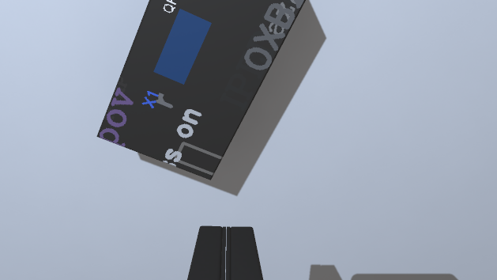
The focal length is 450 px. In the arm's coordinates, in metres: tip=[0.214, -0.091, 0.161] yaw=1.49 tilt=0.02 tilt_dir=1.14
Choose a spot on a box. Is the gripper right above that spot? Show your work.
Box: pixel (202, 51)
Where the gripper would land: (223, 89)
Error right in the image ≈ -0.009 m
Error up in the image ≈ 0.016 m
Image right, in the arm's axes = (cos(yaw), sin(yaw)) = (cos(1.49), sin(1.49)) = (0.081, 0.997)
Image up, in the arm's axes = (-sin(yaw), cos(yaw)) = (-0.997, 0.081)
Move = error right × image right + error up × image up = -0.009 × (0.081, 0.997) + 0.016 × (-0.997, 0.081) = (-0.017, -0.008) m
Target = tip + move = (0.214, -0.091) + (-0.017, -0.008) = (0.197, -0.099) m
Distance to move = √((-0.017)² + (-0.008)²) = 0.019 m
Lined up (within 0.02 m)? 0.019 < 0.02, so yes
